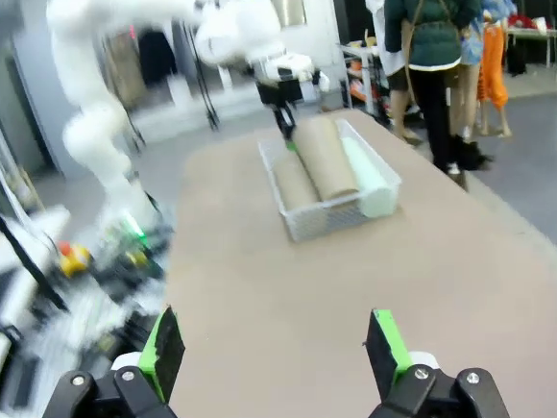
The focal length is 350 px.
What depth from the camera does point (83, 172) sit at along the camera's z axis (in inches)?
149.96

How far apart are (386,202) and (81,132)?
73.0 cm

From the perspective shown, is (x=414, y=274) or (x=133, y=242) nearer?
(x=414, y=274)

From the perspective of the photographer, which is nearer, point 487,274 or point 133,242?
point 487,274

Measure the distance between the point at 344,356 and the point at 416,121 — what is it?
9.773ft

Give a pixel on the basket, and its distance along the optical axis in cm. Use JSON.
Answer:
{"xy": [333, 224], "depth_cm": 59.6}

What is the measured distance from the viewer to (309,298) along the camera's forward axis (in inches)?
19.45

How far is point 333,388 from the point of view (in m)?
0.37

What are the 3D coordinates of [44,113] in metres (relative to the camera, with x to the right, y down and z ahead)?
(-2.727, -1.129, 3.328)

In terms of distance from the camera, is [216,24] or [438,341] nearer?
[438,341]

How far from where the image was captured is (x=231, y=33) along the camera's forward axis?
0.61 m

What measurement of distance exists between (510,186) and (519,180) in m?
0.13

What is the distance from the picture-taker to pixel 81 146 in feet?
2.52

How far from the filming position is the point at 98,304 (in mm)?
788

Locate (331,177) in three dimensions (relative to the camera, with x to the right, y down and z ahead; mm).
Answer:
(86, -51, 557)

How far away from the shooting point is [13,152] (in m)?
3.80

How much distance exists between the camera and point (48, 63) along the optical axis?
10.024ft

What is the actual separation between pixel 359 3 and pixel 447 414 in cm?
444.7
